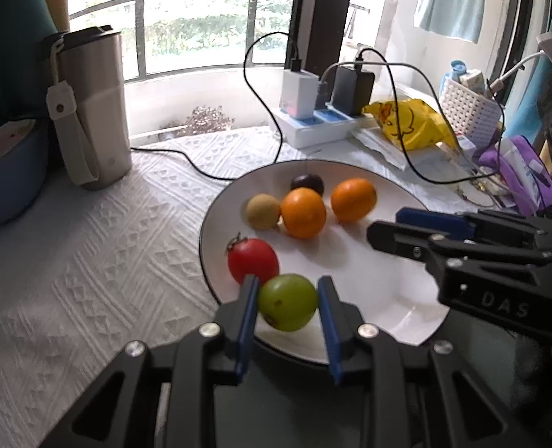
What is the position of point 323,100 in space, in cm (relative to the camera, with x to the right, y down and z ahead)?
(6.4, -17.1, 31.2)

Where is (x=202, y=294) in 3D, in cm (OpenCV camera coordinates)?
(-4.8, 4.6, 15.4)

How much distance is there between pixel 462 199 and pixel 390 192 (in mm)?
139

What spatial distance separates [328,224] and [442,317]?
4.40 inches

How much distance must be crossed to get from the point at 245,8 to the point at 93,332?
1918mm

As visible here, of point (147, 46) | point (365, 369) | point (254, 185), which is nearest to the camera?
point (365, 369)

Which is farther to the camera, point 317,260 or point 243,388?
point 317,260

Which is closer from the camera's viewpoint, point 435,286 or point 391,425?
point 391,425

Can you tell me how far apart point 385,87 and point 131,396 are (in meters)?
2.387

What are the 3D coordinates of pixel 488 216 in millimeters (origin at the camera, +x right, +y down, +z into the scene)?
(142, -5, 123)

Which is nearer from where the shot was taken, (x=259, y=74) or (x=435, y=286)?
(x=435, y=286)

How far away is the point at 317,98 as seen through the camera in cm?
30.7

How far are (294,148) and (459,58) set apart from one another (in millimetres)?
1616

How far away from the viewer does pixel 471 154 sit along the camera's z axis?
0.954 feet

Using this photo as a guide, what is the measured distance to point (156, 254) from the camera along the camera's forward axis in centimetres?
17.1

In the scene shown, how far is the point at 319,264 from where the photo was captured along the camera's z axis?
0.555ft

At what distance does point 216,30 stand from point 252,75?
44.0 cm

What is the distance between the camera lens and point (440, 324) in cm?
10.8

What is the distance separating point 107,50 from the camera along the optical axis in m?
0.139

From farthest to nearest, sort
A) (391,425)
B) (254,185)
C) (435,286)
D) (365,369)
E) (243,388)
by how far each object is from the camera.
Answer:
(254,185) > (435,286) > (243,388) > (365,369) > (391,425)

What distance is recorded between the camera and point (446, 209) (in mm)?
233

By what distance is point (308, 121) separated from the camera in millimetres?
286

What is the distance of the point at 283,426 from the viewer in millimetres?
99
